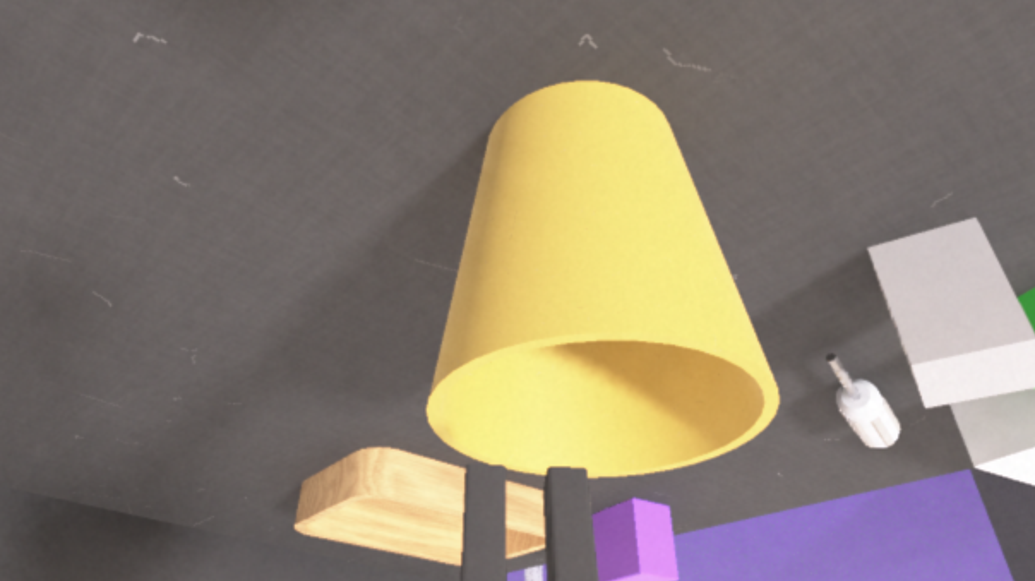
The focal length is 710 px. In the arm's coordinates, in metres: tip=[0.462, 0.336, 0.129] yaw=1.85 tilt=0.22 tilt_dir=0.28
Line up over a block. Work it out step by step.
Block: pixel (957, 314)
Spot straight below the gripper: (523, 301)
Gap right in the picture ≈ 0.145 m
Gap up in the picture ≈ -0.061 m
Picture right, in the arm's axes = (cos(yaw), sin(yaw)) = (cos(1.85), sin(1.85)) = (-0.276, 0.961)
Picture up, in the arm's axes = (-sin(yaw), cos(yaw)) = (-0.961, -0.276)
Move = gap right × picture right + gap up × picture up = 0.145 × (-0.276, 0.961) + (-0.061) × (-0.961, -0.276) = (0.019, 0.156) m
Target = tip + move = (0.462, 0.336) + (0.019, 0.156) = (0.481, 0.492) m
Length of the move = √(0.019² + 0.156²) = 0.157 m
Lined up before the move (within 0.02 m)? 0.157 ≥ 0.02, so no
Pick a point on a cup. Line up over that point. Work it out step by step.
Cup: pixel (593, 268)
Spot straight below the gripper: (523, 301)
Gap right in the picture ≈ 0.014 m
Gap up in the picture ≈ 0.009 m
Picture right, in the arm's axes = (cos(yaw), sin(yaw)) = (cos(1.85), sin(1.85)) = (-0.276, 0.961)
Picture up, in the arm's axes = (-sin(yaw), cos(yaw)) = (-0.961, -0.276)
Move = gap right × picture right + gap up × picture up = 0.014 × (-0.276, 0.961) + 0.009 × (-0.961, -0.276) = (-0.013, 0.011) m
Target = tip + move = (0.462, 0.336) + (-0.013, 0.011) = (0.449, 0.347) m
Length of the move = √((-0.013)² + 0.011²) = 0.017 m
Lined up before the move (within 0.02 m)? 0.017 < 0.02, so yes
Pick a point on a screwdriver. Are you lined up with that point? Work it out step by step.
Screwdriver: pixel (864, 408)
Spot straight below the gripper: (523, 301)
Gap right in the picture ≈ 0.171 m
Gap up in the picture ≈ -0.171 m
Picture right, in the arm's axes = (cos(yaw), sin(yaw)) = (cos(1.85), sin(1.85)) = (-0.276, 0.961)
Picture up, in the arm's axes = (-sin(yaw), cos(yaw)) = (-0.961, -0.276)
Move = gap right × picture right + gap up × picture up = 0.171 × (-0.276, 0.961) + (-0.171) × (-0.961, -0.276) = (0.117, 0.212) m
Target = tip + move = (0.462, 0.336) + (0.117, 0.212) = (0.579, 0.548) m
Length of the move = √(0.117² + 0.212²) = 0.242 m
Lined up (within 0.02 m)? 0.242 ≥ 0.02, so no
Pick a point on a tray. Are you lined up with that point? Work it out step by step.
Tray: pixel (406, 521)
Spot straight below the gripper: (523, 301)
Gap right in the picture ≈ -0.054 m
Gap up in the picture ≈ -0.406 m
Picture right, in the arm's axes = (cos(yaw), sin(yaw)) = (cos(1.85), sin(1.85)) = (-0.276, 0.961)
Picture up, in the arm's axes = (-sin(yaw), cos(yaw)) = (-0.961, -0.276)
Move = gap right × picture right + gap up × picture up = -0.054 × (-0.276, 0.961) + (-0.406) × (-0.961, -0.276) = (0.405, 0.060) m
Target = tip + move = (0.462, 0.336) + (0.405, 0.060) = (0.867, 0.396) m
Length of the move = √(0.405² + 0.060²) = 0.409 m
Lined up (within 0.02 m)? 0.409 ≥ 0.02, so no
